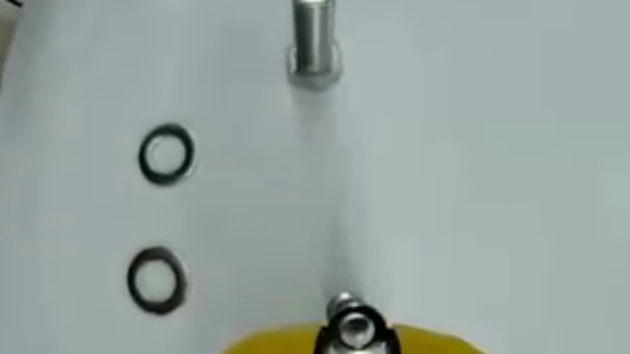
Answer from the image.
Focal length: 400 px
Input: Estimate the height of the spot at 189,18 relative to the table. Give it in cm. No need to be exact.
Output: 0 cm
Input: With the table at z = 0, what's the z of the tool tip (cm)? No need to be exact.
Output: 6 cm
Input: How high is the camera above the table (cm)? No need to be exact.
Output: 20 cm
